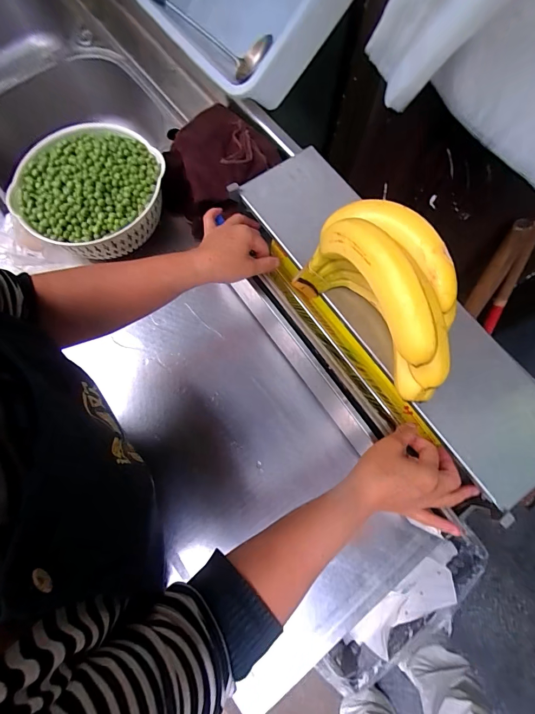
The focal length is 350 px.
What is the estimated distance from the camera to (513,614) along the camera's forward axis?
1190 mm

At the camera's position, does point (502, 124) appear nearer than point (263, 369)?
Yes

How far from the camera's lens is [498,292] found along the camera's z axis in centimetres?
66.6

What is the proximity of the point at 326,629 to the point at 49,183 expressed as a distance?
2.535 feet

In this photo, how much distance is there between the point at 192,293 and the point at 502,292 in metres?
0.581

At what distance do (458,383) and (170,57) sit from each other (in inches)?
36.24

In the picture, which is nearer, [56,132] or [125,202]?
[125,202]

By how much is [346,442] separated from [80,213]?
538 mm

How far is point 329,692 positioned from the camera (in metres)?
1.091

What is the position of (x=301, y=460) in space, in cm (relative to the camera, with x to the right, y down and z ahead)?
(5.1, 15.4, 52.0)

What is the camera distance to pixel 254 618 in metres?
0.284

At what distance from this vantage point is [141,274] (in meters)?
0.385

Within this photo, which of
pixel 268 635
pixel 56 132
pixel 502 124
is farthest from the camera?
pixel 56 132

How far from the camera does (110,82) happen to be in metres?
0.846

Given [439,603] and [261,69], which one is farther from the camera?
[439,603]

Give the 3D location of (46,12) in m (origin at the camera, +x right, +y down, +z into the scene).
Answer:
(-0.587, -0.917, 0.926)

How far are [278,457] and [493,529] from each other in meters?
1.166

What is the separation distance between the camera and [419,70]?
361mm

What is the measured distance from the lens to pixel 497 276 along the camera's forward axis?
63.6 cm

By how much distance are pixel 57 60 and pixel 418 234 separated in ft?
3.437

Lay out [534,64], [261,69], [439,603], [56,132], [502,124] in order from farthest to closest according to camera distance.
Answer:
[439,603] > [261,69] > [56,132] > [502,124] > [534,64]

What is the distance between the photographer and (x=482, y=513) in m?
1.250

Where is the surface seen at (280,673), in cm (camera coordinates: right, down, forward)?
(1.7, 41.4, 45.4)
